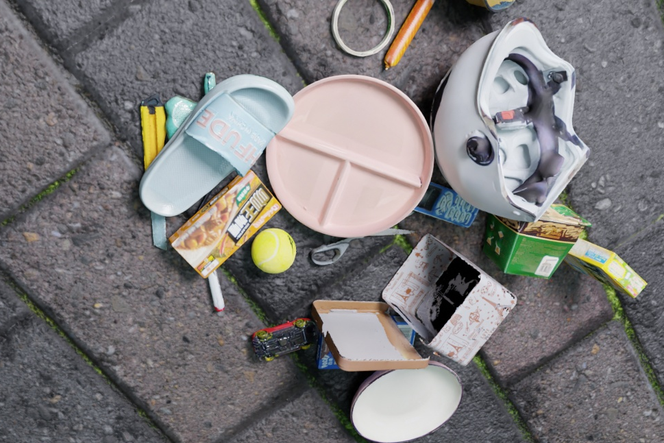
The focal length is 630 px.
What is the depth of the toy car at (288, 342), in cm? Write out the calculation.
Opposite edges: (253, 349), (316, 327)
Physical size across the view ≈ 10.5 cm
Size in the image = sqrt((316 - 253)^2 + (349 - 327)^2) = 67 px
Distance from the camera = focal length * physical size / size in the image = 630 * 10.5 / 67 = 98.7 cm
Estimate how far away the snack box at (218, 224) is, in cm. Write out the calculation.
Opposite edges: (184, 260), (265, 185)
Physical size across the view ≈ 15.6 cm
Size in the image = sqrt((265 - 184)^2 + (260 - 185)^2) = 110 px
Distance from the camera = focal length * physical size / size in the image = 630 * 15.6 / 110 = 89.3 cm
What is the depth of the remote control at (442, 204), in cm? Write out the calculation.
Opposite edges: (423, 196), (476, 215)
Physical size across the view ≈ 8.6 cm
Size in the image = sqrt((476 - 423)^2 + (215 - 196)^2) = 56 px
Distance from the camera = focal length * physical size / size in the image = 630 * 8.6 / 56 = 96.8 cm
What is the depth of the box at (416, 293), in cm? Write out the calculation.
Opposite edges: (337, 366), (490, 276)
Physical size across the view ≈ 26.2 cm
Size in the image = sqrt((490 - 337)^2 + (366 - 276)^2) = 178 px
Distance from the camera = focal length * physical size / size in the image = 630 * 26.2 / 178 = 92.7 cm
